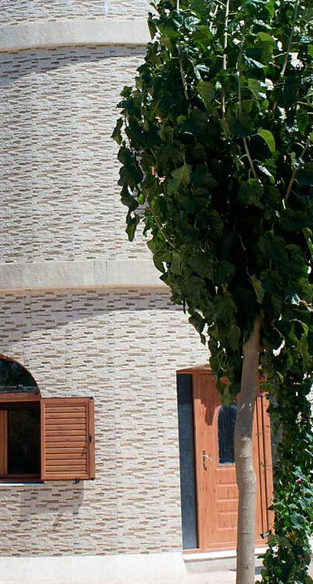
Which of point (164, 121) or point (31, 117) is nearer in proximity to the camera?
point (164, 121)

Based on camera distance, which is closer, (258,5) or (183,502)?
(258,5)

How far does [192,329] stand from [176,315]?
0.29m

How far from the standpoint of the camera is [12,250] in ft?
43.4

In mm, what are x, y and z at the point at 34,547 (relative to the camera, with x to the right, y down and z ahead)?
(-1566, 3225, 12837)

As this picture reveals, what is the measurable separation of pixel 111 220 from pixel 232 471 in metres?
3.76

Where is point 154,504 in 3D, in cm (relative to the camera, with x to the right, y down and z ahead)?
(-4, 269, 1292)

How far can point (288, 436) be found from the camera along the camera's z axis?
6.17 meters

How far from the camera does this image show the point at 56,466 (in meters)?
12.8

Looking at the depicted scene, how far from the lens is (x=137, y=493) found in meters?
12.9

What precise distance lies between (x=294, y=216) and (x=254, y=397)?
109 centimetres

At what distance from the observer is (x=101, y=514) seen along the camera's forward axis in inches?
504

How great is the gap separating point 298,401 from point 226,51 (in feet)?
7.12

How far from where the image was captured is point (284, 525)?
5.95 meters

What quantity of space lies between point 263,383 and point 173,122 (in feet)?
5.53

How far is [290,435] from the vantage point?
6156 mm

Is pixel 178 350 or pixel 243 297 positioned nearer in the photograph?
pixel 243 297

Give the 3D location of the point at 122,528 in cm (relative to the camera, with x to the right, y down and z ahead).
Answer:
(-44, 297, 1280)

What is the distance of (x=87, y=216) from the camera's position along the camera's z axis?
13.2 metres

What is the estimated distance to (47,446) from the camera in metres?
12.8

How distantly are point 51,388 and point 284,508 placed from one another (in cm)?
731
